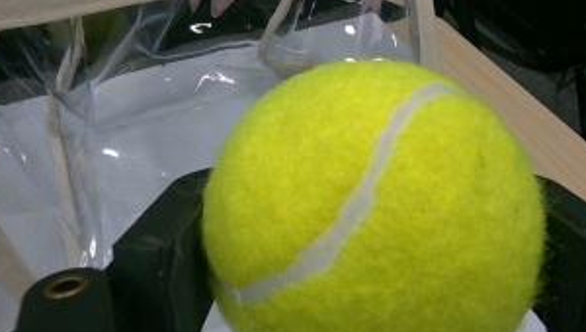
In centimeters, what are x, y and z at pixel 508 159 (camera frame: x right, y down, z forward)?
(3.5, -0.1, 6.6)

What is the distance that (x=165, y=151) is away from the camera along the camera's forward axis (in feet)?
1.181

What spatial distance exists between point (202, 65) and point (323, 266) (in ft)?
1.183

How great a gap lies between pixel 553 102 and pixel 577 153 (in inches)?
44.71

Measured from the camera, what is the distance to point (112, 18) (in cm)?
29.5

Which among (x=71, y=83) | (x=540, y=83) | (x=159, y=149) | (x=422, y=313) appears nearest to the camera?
(x=422, y=313)

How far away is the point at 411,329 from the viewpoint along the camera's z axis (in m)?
0.060

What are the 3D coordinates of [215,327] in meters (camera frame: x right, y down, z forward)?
(-0.048, 0.101, 0.269)

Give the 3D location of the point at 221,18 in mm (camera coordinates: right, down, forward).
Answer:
(-58, -122, 358)

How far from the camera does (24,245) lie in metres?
0.166

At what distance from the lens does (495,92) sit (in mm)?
440

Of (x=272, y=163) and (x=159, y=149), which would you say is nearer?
(x=272, y=163)

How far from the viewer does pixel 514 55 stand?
1.440 m

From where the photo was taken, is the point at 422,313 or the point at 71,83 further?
the point at 71,83

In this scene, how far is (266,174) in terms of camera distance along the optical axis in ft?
0.220

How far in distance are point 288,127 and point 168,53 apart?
0.324m

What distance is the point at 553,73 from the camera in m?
1.426

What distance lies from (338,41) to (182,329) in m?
0.393

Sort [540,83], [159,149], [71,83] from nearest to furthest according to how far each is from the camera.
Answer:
[71,83] → [159,149] → [540,83]

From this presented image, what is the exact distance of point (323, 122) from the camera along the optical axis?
66 millimetres

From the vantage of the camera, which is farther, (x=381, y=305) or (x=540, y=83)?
(x=540, y=83)

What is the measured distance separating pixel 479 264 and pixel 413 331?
14mm

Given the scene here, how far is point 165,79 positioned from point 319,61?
0.148 metres
